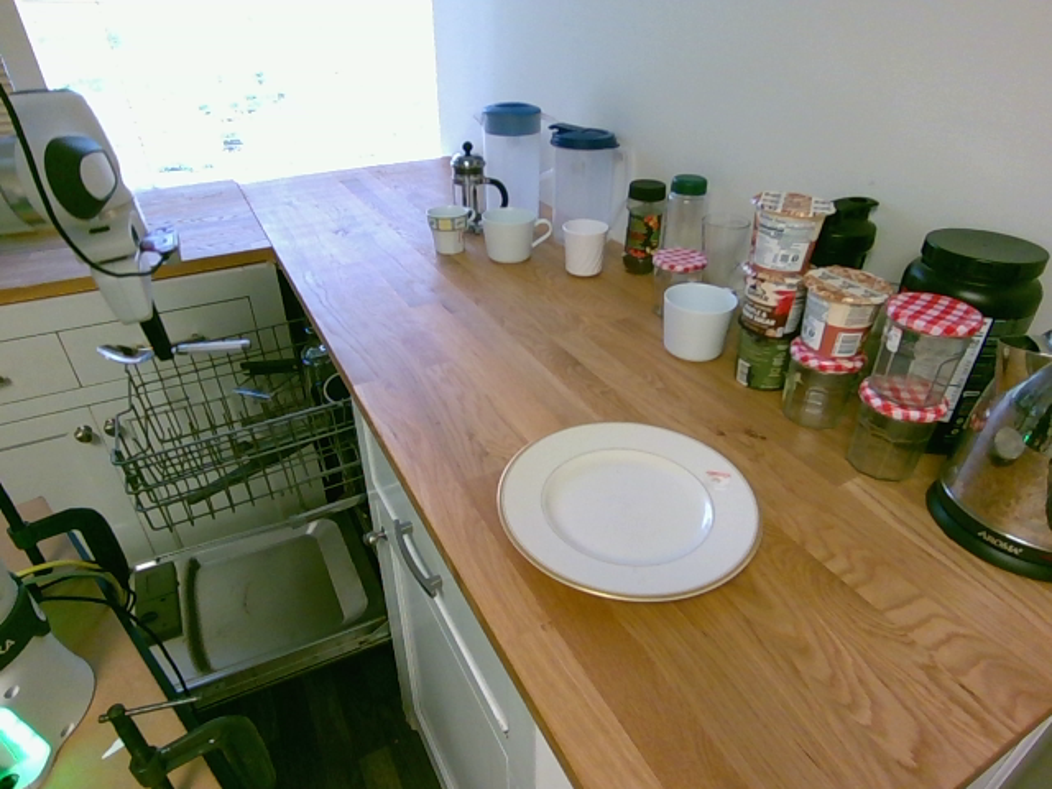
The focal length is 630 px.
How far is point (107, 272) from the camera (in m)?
0.758
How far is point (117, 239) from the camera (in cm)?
76.3
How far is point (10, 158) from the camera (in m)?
0.647
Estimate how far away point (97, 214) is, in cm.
69.1
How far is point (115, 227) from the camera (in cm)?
77.1
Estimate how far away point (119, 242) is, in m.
0.759
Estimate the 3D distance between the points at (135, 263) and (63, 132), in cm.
15.1
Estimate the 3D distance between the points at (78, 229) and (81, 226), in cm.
0.5
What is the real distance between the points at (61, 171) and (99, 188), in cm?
4.4
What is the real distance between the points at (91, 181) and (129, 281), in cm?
12.2
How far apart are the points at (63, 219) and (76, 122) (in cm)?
12.8
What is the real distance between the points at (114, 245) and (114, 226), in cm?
3.3
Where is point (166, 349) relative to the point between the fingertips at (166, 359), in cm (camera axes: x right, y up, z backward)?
1.0, 1.3, 1.8
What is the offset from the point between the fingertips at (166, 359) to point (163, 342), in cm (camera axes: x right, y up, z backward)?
1.0, 2.2, 2.7
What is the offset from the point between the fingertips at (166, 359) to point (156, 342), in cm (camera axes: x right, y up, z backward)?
0.4, 2.1, 3.1
